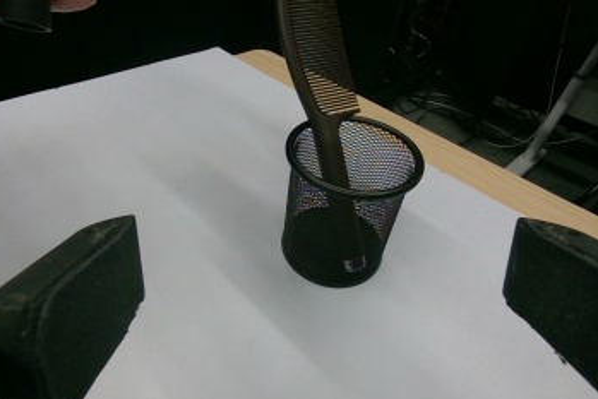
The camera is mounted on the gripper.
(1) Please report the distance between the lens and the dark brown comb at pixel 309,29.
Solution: Approx. 248 millimeters.
